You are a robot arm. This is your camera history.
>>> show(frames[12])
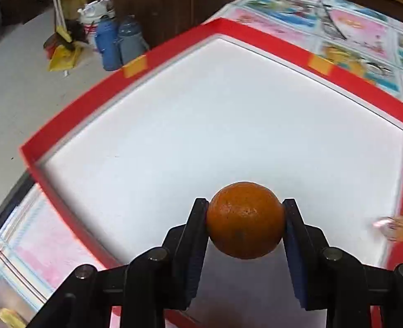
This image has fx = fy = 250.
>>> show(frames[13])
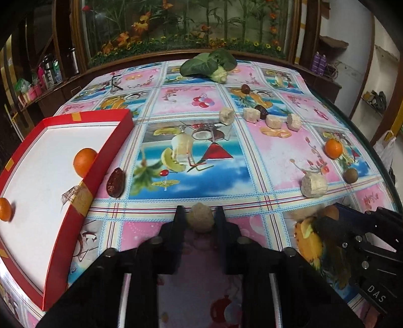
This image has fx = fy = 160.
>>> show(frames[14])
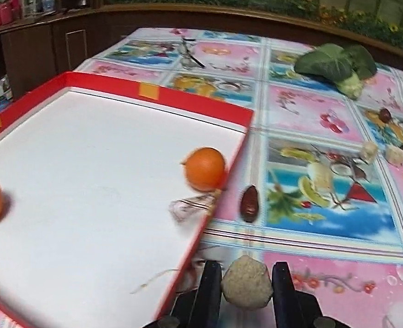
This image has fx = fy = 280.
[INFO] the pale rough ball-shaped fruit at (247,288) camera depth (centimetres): 10.1
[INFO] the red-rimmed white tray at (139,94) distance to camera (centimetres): 31.3
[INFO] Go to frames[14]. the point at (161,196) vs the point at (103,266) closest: point at (103,266)
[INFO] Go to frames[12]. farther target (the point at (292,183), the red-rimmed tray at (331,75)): red-rimmed tray at (331,75)
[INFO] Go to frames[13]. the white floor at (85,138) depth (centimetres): 18.3
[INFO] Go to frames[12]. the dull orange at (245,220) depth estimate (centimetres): 9.9
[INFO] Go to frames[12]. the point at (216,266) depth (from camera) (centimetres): 13.8
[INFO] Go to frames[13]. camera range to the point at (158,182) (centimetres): 14.3
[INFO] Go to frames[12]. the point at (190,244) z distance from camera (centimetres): 8.7
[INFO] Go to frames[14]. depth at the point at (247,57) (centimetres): 48.5
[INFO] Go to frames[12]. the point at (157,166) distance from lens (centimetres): 17.6
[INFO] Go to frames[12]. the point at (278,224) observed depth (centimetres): 10.1
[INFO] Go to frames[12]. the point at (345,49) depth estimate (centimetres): 29.8
